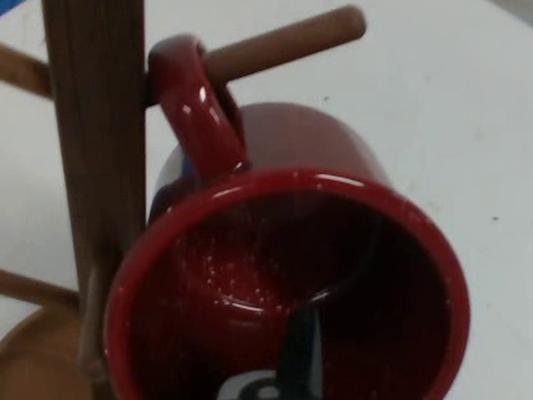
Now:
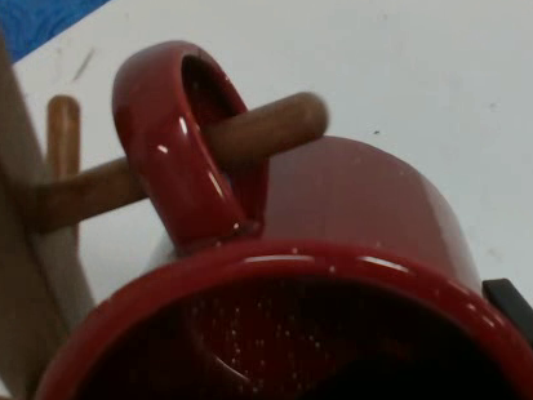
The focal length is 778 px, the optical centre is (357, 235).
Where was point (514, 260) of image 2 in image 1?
[448, 211]
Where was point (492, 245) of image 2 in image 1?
[428, 199]
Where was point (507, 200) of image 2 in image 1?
[441, 161]
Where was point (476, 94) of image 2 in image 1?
[413, 68]
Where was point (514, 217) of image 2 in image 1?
[447, 175]
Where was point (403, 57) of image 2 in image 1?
hidden
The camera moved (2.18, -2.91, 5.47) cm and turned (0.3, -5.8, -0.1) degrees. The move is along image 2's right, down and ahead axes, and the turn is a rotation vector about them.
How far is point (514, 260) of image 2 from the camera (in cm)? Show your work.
Match in image 1: (448, 211)
Lens distortion: small
Corrected for the turn = (448, 211) rotated by (-0.3, 5.8, 0.1) degrees = (529, 215)
Parallax in y = 215 - 260 = -45 px
Pixels from centre = 215 - 235 = -20 px
Depth = (focal length * move down - pixels from centre * move ahead) / parallax = (778 * (-2.91) - (-20) * 5.47) / (-45) = (-2263.98 - (-109.4)) / (-45) = -2154.58 / (-45) = 47.9 cm
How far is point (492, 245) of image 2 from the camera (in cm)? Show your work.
Match in image 1: (428, 199)
Lens distortion: small
Corrected for the turn = (428, 199) rotated by (-0.3, 5.8, 0.1) degrees = (508, 203)
Parallax in y = 203 - 245 = -42 px
Pixels from centre = 203 - 235 = -32 px
Depth = (focal length * move down - pixels from centre * move ahead) / parallax = (778 * (-2.91) - (-32) * 5.47) / (-42) = (-2263.98 - (-175.04)) / (-42) = -2088.94 / (-42) = 49.7 cm
